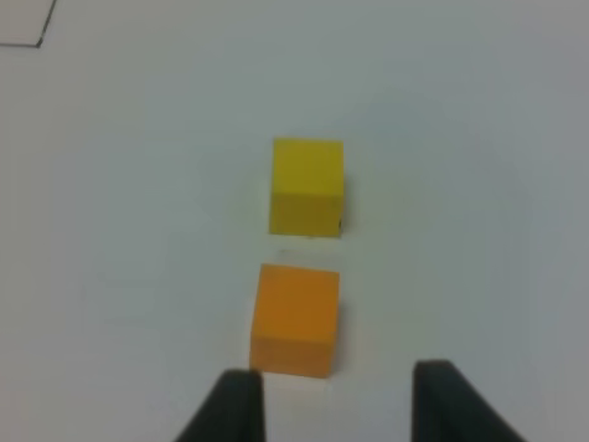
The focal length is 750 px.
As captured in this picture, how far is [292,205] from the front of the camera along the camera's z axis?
1.382ft

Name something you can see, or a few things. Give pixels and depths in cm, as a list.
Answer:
- yellow cube (306, 186): 41.4 cm
- orange cube (294, 319): 36.4 cm

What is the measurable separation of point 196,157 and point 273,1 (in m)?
0.169

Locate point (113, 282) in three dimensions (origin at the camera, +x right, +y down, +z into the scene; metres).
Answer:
(-0.099, 0.034, 0.418)

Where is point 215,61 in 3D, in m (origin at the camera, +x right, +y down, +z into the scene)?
(-0.056, -0.112, 0.533)

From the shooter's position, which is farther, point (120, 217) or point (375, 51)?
point (375, 51)

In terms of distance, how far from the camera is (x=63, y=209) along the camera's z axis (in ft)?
1.464

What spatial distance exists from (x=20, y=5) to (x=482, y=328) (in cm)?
39.9

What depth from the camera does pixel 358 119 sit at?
0.506 m

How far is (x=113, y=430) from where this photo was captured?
36.7 centimetres

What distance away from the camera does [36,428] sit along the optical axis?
0.366 metres

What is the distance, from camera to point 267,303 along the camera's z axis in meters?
0.368

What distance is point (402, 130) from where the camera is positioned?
0.502m

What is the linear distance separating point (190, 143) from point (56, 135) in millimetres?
84

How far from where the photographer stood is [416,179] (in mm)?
477

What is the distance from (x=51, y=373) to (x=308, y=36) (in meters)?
0.303

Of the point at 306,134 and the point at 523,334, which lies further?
the point at 306,134

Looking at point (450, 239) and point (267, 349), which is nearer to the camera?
point (267, 349)
